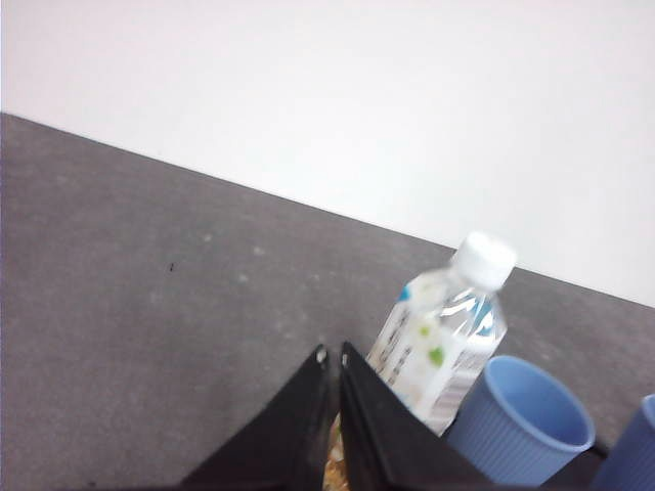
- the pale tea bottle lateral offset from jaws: 2.3 inches right
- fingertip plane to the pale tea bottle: 4.6 inches
